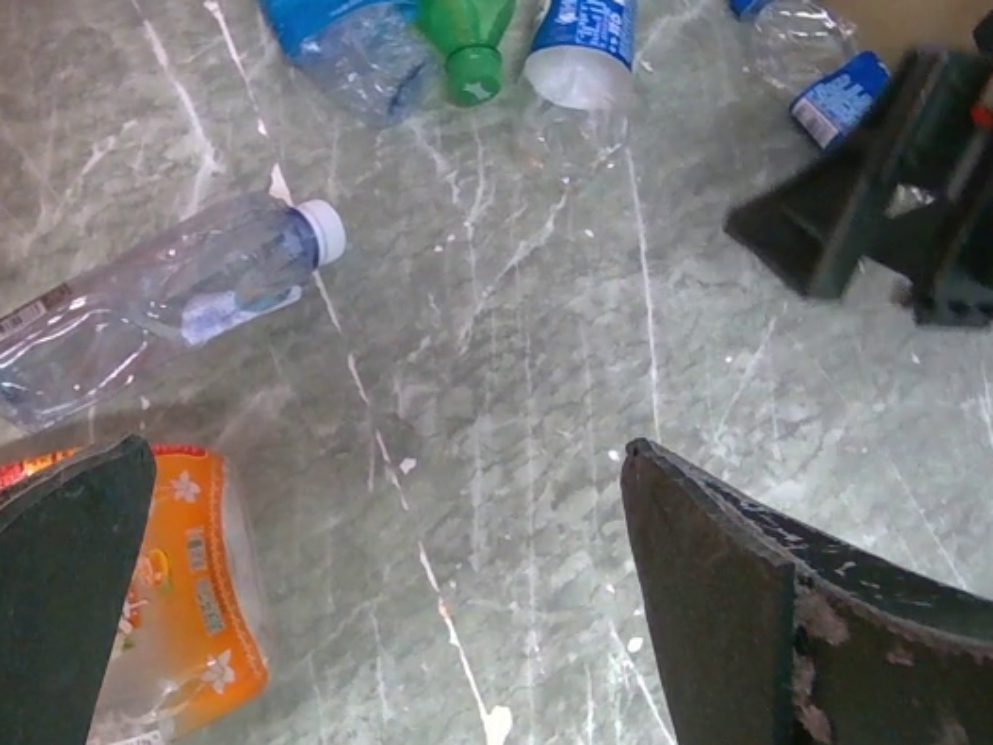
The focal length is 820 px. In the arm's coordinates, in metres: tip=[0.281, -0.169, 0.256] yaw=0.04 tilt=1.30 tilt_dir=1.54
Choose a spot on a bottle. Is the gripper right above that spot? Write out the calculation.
Bottle: at (211, 274)
Spot straight below the gripper: (268, 597)
Error right in the picture ≈ -0.041 m
Error up in the picture ≈ 0.133 m
Picture right, in the arm's axes = (cos(yaw), sin(yaw)) = (cos(0.04), sin(0.04)) = (0.999, 0.040)
Picture up, in the arm's axes = (-sin(yaw), cos(yaw)) = (-0.040, 0.999)
Move = error right × picture right + error up × picture up = -0.041 × (0.999, 0.040) + 0.133 × (-0.040, 0.999) = (-0.046, 0.131) m
Goal = tip + move = (0.281, -0.169) + (-0.046, 0.131) = (0.235, -0.038) m
Length of the move = √((-0.046)² + 0.131²) = 0.139 m
Lined up (within 0.02 m)? 0.139 ≥ 0.02, so no
